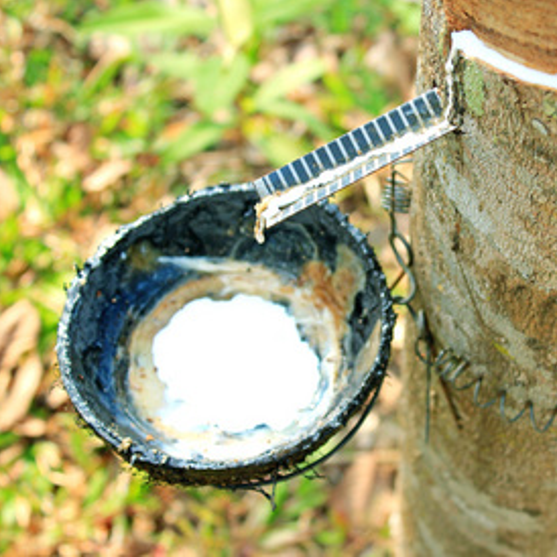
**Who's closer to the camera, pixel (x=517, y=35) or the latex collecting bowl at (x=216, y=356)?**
Pretty sure it's pixel (x=517, y=35).

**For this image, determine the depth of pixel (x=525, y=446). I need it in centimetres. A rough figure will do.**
About 42 centimetres from the camera.

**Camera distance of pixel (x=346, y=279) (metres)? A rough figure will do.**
Somewhere near 0.46 metres.

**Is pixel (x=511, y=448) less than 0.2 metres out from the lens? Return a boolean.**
False

